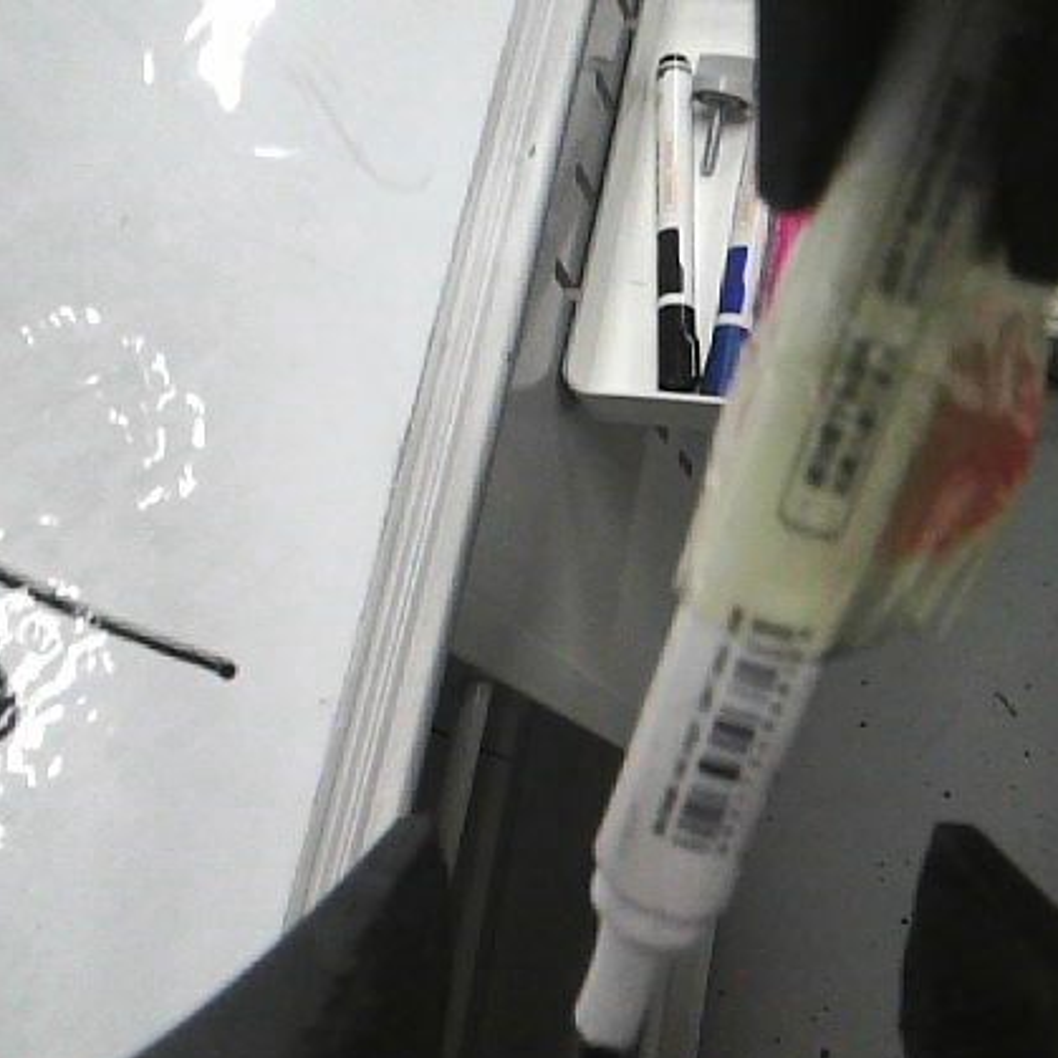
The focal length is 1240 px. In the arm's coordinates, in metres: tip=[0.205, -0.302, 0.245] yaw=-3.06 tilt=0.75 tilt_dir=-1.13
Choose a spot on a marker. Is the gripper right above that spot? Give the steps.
Marker: pixel (675, 145)
Where the gripper would land: (684, 911)
Gap right in the image: about -0.088 m
Gap up in the image: about 0.303 m
Image right, in the arm's axes = (cos(yaw), sin(yaw)) = (cos(-3.06), sin(-3.06)) = (-0.997, -0.082)
Image up, in the arm's axes = (-sin(yaw), cos(yaw)) = (0.082, -0.997)
Move = gap right * image right + gap up * image up = -0.088 * (-0.997, -0.082) + 0.303 * (0.082, -0.997) = (0.113, -0.295) m
Goal = tip + move = (0.205, -0.302) + (0.113, -0.295) = (0.318, -0.597) m
Length of the move = sqrt(0.113^2 + (-0.295)^2) = 0.316 m
Lined up (within 0.02 m)? 0.316 >= 0.02, so no
